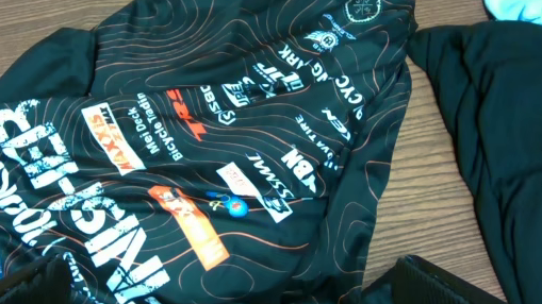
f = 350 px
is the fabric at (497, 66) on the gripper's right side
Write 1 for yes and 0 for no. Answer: 1
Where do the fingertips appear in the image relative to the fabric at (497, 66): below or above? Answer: below
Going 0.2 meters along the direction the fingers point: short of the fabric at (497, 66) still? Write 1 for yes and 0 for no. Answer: 1
